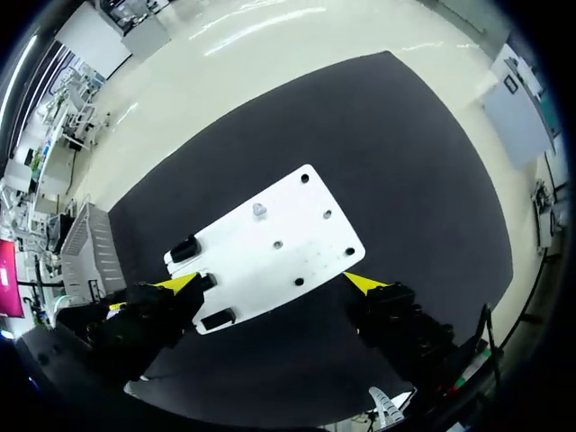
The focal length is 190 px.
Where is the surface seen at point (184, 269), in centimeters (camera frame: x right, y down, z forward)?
(-15.7, 10.0, 28.3)

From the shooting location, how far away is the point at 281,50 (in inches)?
13.96

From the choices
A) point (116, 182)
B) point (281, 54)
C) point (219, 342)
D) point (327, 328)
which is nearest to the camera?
point (327, 328)

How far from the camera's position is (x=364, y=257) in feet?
0.807

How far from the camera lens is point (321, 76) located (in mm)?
316

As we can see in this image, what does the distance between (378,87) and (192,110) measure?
40.8 centimetres

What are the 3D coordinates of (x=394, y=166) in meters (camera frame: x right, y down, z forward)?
(0.190, -0.070, 0.261)

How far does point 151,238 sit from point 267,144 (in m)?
0.286

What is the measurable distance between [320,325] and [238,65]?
571 mm

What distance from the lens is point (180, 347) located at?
26.2cm

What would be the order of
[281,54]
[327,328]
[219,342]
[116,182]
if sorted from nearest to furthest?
1. [327,328]
2. [219,342]
3. [281,54]
4. [116,182]

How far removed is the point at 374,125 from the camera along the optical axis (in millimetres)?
278

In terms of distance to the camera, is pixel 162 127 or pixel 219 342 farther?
pixel 162 127

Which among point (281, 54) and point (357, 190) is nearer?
point (357, 190)

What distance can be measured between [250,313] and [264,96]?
385mm

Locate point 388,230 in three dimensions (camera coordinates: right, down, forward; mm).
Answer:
(164, 30, 247)

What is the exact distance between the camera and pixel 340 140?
283 millimetres

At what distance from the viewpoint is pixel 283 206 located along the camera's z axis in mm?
273

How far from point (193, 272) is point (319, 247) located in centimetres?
20.4

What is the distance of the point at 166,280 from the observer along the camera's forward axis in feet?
0.961

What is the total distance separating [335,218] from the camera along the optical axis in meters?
0.258

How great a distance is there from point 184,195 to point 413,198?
1.285 ft
